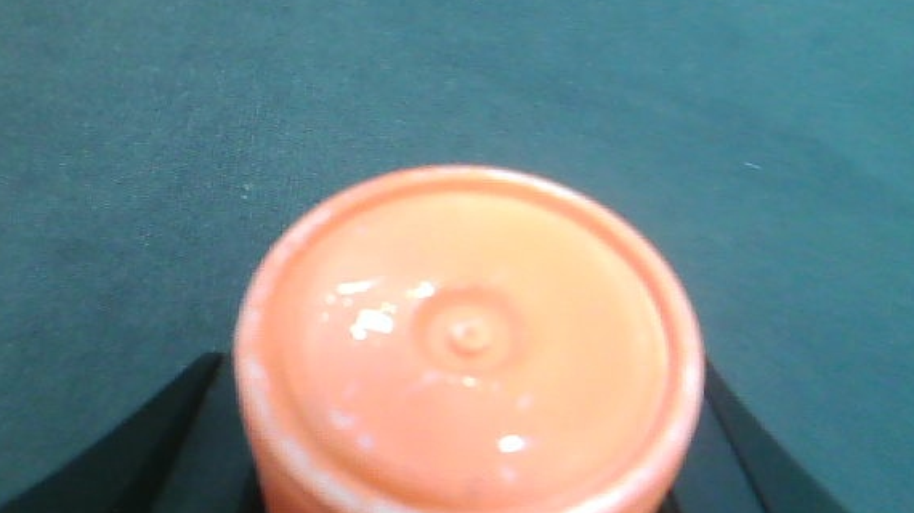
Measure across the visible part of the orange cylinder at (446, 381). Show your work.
True size ~ 4.5 cm
Edge pixels: (238, 381), (701, 381)
Size in the image = 701 - 238 = 463 px
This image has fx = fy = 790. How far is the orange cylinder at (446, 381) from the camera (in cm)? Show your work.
Distance = focal length * true size / size in the image = 790 * 4.5 / 463 = 7.7 cm
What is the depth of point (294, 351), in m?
0.079
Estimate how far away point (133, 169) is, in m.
0.347
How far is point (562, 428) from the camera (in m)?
0.074
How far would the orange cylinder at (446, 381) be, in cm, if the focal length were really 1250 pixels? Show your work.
Distance = focal length * true size / size in the image = 1250 * 4.5 / 463 = 12.1 cm
